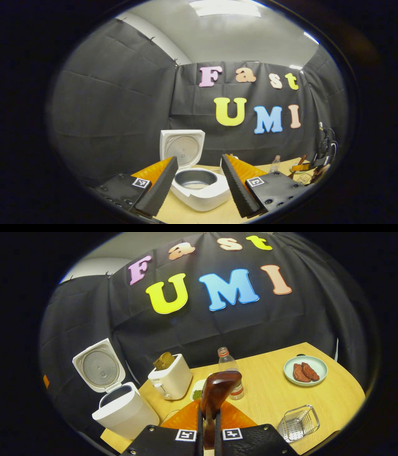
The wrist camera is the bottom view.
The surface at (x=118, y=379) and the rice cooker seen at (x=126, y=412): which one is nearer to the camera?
rice cooker seen at (x=126, y=412)
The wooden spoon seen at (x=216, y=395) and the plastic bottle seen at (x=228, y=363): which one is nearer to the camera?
wooden spoon
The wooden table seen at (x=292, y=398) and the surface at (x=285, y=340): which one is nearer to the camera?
wooden table seen at (x=292, y=398)
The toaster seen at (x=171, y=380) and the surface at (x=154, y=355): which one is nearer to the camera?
toaster seen at (x=171, y=380)
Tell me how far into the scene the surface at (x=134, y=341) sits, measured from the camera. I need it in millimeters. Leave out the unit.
916
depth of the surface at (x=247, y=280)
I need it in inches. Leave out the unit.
23.7
